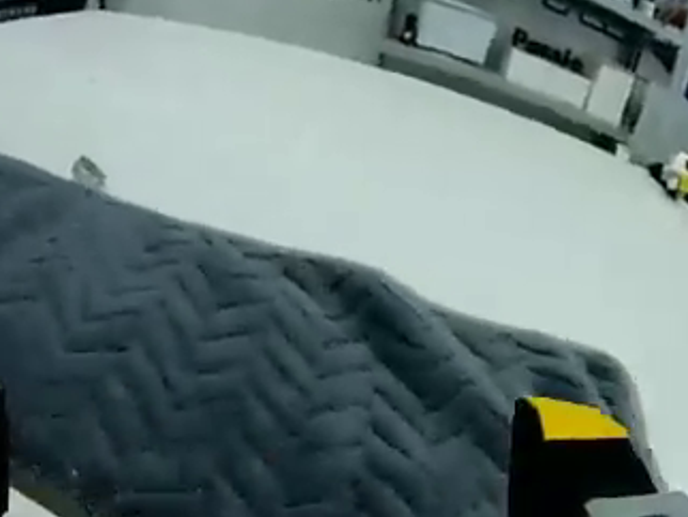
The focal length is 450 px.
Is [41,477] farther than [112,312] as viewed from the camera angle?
No

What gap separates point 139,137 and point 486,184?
1.121ft

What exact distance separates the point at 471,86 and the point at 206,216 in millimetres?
2414

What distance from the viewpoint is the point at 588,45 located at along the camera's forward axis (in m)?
2.182

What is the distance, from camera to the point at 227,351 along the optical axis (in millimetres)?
173

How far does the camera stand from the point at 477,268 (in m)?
0.310

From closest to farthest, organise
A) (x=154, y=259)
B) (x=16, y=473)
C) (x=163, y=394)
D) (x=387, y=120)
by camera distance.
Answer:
(x=16, y=473) < (x=163, y=394) < (x=154, y=259) < (x=387, y=120)

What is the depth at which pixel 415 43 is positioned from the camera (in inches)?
79.19

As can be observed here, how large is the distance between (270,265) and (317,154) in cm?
20.8

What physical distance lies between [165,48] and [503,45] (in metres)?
2.216

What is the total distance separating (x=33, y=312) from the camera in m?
0.154

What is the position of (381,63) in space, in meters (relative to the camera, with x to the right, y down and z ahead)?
(0.246, -1.091, 2.401)

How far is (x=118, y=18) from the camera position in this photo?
83.5cm

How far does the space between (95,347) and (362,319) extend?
116mm

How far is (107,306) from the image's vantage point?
0.562 feet

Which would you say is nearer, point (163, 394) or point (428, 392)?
point (163, 394)

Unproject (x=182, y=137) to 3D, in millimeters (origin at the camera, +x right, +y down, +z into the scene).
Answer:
(-137, -103, 361)

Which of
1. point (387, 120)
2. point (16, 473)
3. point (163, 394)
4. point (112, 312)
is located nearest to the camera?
point (16, 473)

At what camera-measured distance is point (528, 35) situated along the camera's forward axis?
7.305 ft

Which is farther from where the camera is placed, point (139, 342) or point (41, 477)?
point (139, 342)

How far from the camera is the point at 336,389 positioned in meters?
0.175

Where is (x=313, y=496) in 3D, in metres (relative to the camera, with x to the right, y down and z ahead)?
(-0.006, 0.078, 0.133)

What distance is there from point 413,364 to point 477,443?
0.149ft
